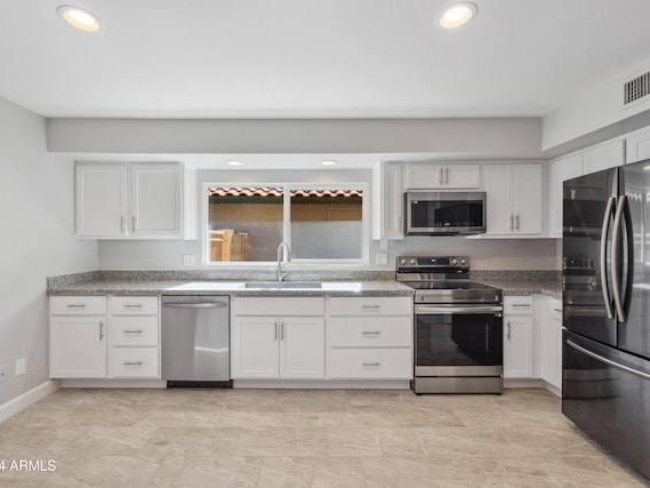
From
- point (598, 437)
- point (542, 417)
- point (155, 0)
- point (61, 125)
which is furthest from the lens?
point (61, 125)

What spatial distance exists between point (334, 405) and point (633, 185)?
95.9 inches

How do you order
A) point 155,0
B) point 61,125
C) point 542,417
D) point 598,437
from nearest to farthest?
point 155,0, point 598,437, point 542,417, point 61,125

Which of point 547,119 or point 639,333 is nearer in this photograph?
point 639,333

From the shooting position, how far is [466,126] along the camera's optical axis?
10.8 ft

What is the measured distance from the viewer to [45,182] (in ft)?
11.0

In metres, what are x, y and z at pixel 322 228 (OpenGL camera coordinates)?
(-0.02, 0.17, -4.17)

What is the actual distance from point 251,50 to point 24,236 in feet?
7.57

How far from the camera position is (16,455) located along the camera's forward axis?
2441mm

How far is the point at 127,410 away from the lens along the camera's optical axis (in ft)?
9.99

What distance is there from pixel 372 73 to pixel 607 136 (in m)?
1.77

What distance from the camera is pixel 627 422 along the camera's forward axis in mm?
2045

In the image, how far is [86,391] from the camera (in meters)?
3.44

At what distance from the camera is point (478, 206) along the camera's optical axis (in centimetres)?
356

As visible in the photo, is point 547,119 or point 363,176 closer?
point 547,119

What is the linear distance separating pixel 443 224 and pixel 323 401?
1.83 metres

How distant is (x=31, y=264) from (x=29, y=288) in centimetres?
18

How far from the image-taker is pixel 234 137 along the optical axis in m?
3.36

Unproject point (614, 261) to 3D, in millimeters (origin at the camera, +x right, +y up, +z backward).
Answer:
(1532, -91, -2069)

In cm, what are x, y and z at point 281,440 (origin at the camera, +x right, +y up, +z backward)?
(-28, -126, -257)

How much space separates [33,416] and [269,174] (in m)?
2.72

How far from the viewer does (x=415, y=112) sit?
316cm
